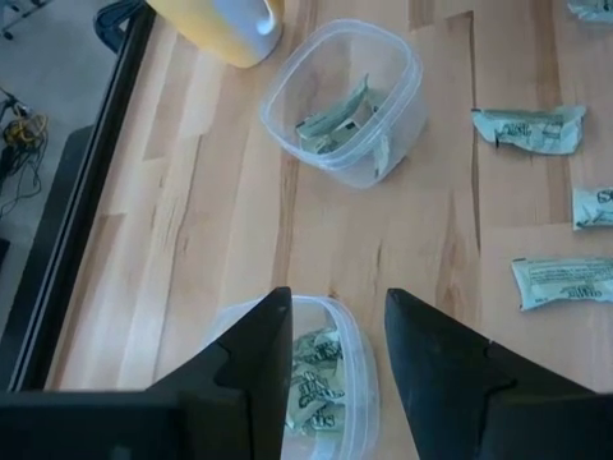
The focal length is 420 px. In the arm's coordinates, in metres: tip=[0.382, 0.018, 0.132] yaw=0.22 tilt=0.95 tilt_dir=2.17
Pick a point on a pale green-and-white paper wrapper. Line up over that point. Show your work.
Pale green-and-white paper wrapper: pixel (612, 206)
Going straight down, the gripper lands at: (439, 378)
Error right in the image ≈ 0.091 m
Error up in the image ≈ 0.063 m
Image right, in the arm's axes = (cos(yaw), sin(yaw)) = (cos(0.22), sin(0.22)) = (0.976, 0.218)
Image up, in the arm's axes = (-sin(yaw), cos(yaw)) = (-0.218, 0.976)
Move = error right * image right + error up * image up = 0.091 * (0.976, 0.218) + 0.063 * (-0.218, 0.976) = (0.075, 0.081) m
Goal = tip + move = (0.382, 0.018) + (0.075, 0.081) = (0.457, 0.099) m
Distance to move = sqrt(0.075^2 + 0.081^2) = 0.110 m
Lined up before the move (within 0.02 m)? 0.110 >= 0.02, so no
